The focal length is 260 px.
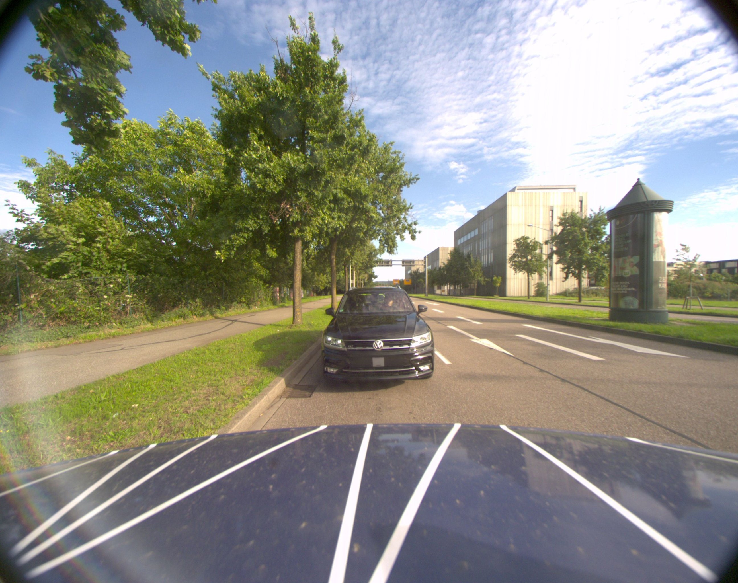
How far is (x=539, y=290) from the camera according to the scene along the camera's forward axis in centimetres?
5323

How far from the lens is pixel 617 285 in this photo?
32.4ft

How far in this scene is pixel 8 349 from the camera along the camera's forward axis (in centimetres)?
566

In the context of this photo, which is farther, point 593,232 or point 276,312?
point 593,232

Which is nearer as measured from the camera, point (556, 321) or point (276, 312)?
point (556, 321)

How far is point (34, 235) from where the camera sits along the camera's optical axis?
307 inches

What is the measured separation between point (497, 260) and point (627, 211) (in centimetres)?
5773

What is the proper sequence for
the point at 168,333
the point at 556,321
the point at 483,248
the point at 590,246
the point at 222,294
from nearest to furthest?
the point at 168,333 → the point at 556,321 → the point at 222,294 → the point at 590,246 → the point at 483,248

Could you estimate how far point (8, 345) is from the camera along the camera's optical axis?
567cm

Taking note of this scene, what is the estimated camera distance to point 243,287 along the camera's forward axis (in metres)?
16.1

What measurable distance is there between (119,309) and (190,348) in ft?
12.0

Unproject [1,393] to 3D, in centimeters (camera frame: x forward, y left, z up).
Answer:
(390, 555, -149)

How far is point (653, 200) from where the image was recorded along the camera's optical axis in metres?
9.23

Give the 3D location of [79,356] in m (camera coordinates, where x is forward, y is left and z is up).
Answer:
(5.94, 6.67, -1.43)

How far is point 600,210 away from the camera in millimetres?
28095

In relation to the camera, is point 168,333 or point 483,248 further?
point 483,248

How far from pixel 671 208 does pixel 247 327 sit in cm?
1648

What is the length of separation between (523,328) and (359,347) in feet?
30.9

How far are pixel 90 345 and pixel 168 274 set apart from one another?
5.99m

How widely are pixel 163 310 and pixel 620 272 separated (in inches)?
690

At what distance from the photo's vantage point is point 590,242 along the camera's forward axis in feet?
88.2

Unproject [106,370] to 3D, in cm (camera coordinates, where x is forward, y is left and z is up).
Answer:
(508, 518, -150)

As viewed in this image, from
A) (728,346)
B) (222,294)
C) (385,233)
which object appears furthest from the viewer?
(385,233)
